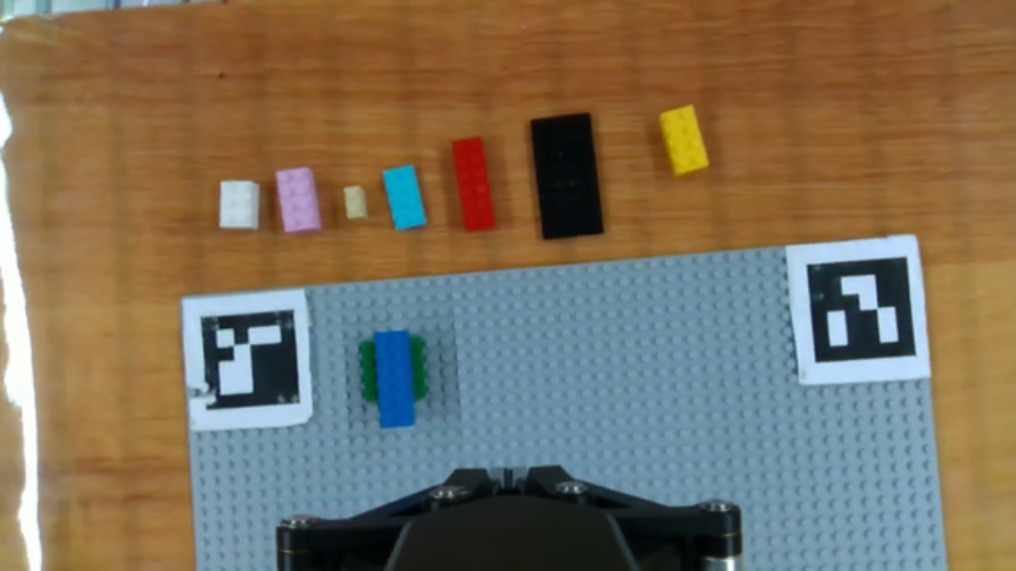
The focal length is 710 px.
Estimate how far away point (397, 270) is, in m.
0.381
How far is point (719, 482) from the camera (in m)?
0.364
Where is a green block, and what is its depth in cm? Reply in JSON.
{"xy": [369, 364], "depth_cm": 37.6}
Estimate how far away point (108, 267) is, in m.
0.390
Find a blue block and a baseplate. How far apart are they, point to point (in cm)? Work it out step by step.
Blue block: pixel (400, 176), depth ≈ 37.8 cm
Baseplate: pixel (611, 365), depth ≈ 37.1 cm
Gap across the image ≈ 14.8 cm
Depth gap = 37.8 - 37.1 = 0.7 cm
Total distance = √(gap across the image² + depth gap²) = √(14.8² + 0.7²) = 14.8 cm
